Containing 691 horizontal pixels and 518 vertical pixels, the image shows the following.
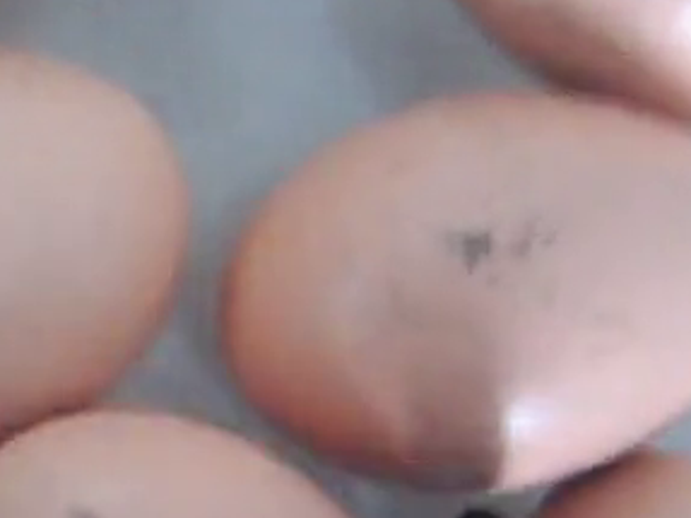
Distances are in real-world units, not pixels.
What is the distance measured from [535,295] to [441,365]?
0.01 m

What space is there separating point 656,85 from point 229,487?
0.07 m

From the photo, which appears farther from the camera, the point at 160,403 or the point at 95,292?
the point at 160,403

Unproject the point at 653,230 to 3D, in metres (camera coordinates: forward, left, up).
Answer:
(0.119, -0.029, 0.003)

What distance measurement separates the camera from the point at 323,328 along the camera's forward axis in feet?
0.38

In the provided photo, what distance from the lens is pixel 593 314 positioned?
0.378ft

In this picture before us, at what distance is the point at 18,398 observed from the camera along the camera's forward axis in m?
0.11

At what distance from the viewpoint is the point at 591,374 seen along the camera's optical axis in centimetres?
11.6

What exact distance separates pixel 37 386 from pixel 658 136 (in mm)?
67

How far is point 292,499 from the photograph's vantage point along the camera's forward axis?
0.10 meters

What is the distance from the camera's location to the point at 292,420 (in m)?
0.12

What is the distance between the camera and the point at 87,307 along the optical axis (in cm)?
11.1

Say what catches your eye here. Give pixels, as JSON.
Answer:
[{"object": "clear box", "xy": [268, 15]}]

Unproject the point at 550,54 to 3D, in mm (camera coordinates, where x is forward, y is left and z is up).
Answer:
(133, -22, 22)

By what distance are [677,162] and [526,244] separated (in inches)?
0.81

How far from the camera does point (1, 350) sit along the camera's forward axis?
10.6 centimetres

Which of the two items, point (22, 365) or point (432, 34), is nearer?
point (22, 365)
